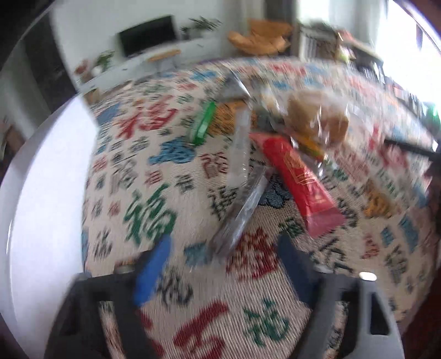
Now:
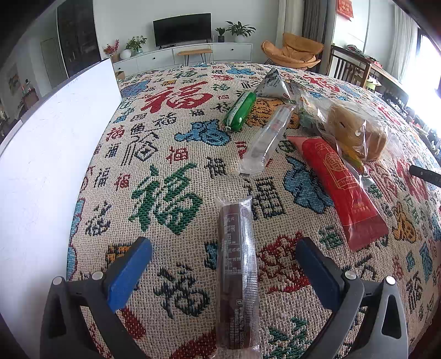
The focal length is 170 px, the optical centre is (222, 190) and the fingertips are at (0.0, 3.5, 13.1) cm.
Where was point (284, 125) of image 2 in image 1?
[245, 130]
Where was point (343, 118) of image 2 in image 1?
[299, 110]
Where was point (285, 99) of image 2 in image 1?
[245, 98]
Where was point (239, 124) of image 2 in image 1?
[201, 138]
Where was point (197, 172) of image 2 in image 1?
[171, 190]
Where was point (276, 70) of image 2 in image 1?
[231, 73]
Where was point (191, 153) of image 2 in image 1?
[163, 174]
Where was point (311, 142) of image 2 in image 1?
[271, 141]
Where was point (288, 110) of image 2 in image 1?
[247, 112]
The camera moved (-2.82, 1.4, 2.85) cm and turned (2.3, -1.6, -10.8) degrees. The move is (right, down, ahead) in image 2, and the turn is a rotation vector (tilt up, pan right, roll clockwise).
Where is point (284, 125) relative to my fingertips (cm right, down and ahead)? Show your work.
In image 1: (245, 130)
Lens distortion: too large to triangulate
Depth by eye ~ 17.0 cm
Right of the camera ~ 6.7 cm
Down from the camera ~ -7.1 cm
Offset = (right, down, depth) - fingertips = (6.7, -7.1, 17.0) - (0.0, 3.5, 13.1) = (6.7, -10.6, 3.9) cm
Between the fingers? no
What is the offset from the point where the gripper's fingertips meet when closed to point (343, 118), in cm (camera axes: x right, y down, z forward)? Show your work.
In image 1: (299, 110)
Lens distortion: too large to triangulate
Depth by eye ~ 14.7 cm
Right of the camera ~ 13.9 cm
Down from the camera ~ -8.3 cm
Offset = (right, down, depth) - fingertips = (13.9, -8.3, 14.7) - (0.0, 3.5, 13.1) = (13.9, -11.8, 1.6) cm
Between the fingers? no
